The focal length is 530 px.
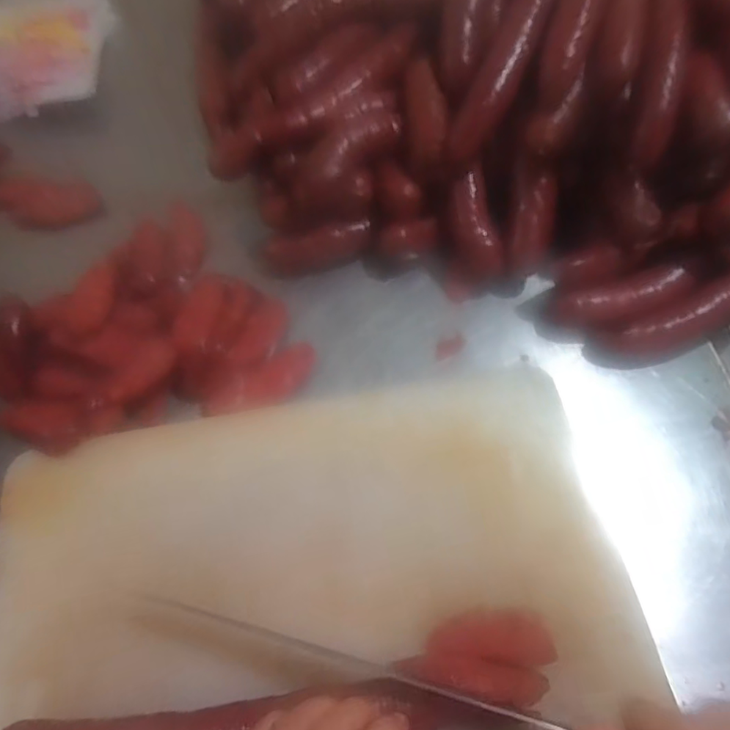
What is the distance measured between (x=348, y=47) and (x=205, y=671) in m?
0.572

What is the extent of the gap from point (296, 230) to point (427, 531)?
0.300 meters

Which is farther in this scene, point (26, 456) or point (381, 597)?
point (26, 456)

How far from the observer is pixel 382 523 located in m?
0.384

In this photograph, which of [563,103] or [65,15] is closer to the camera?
[563,103]

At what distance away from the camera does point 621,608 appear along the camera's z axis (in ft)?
1.131

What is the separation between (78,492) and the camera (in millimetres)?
401

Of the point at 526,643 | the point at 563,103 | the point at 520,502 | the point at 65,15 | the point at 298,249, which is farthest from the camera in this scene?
the point at 65,15

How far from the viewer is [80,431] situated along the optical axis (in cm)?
42.7

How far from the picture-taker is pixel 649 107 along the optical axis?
1.393 ft

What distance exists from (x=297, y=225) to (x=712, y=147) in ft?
1.138

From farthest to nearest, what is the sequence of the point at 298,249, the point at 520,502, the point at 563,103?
the point at 298,249 → the point at 563,103 → the point at 520,502

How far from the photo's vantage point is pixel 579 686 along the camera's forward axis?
318 mm

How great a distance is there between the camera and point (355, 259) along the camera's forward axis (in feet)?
1.722

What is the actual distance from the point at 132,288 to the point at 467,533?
363 millimetres

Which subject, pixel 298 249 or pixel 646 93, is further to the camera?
pixel 298 249

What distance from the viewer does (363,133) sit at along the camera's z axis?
1.599 ft

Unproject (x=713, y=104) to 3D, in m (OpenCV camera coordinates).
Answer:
(0.267, -0.198, 0.412)

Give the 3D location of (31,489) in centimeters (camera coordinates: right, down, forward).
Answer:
(-25.5, 9.6, 40.3)

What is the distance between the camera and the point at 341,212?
1.656ft

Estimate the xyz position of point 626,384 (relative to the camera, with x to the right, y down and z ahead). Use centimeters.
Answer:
(23.2, 1.9, 46.5)

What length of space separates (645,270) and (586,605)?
28.6 cm

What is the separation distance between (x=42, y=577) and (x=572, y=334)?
1.514 feet
